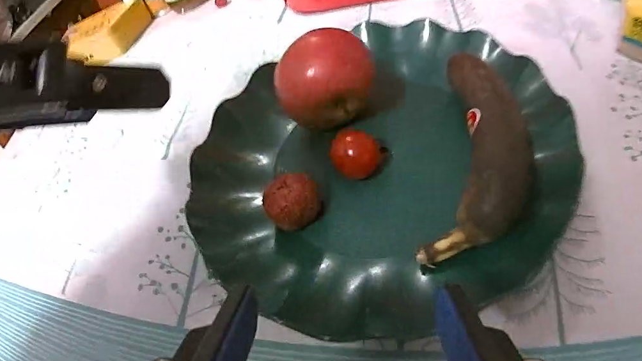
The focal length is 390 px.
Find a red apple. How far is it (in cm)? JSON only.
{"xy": [324, 77], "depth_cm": 22.9}
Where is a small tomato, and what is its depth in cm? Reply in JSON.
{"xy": [355, 154], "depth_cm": 21.8}
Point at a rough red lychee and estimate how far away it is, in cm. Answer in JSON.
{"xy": [291, 202], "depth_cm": 20.9}
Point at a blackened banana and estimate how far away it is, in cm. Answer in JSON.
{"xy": [492, 147], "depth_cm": 19.4}
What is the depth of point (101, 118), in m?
0.37
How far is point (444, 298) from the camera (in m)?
0.11
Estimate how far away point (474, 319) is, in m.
0.10
